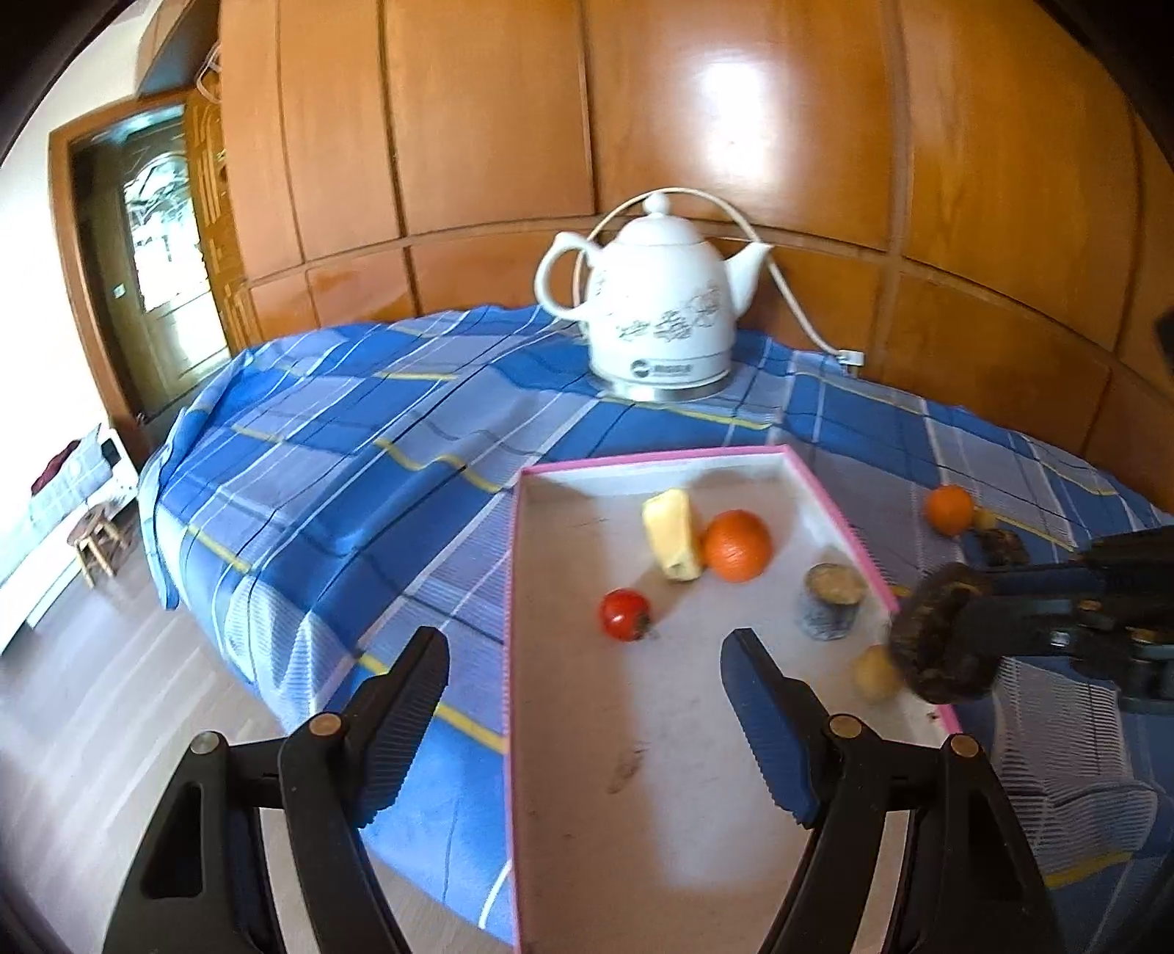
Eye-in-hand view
Measured along its longest side, the yellow wedge is about 51 millimeters.
The real-world width of the tomato is close to 25 millimeters.
Of the pair the white electric kettle and the tomato, the one farther out is the white electric kettle.
The depth of the small yellowish fruit is 168 millimeters.
In camera coordinates, the pink-rimmed white tray has a depth of 219 millimeters.
The distance from the camera to the yellow wedge is 235 millimeters.
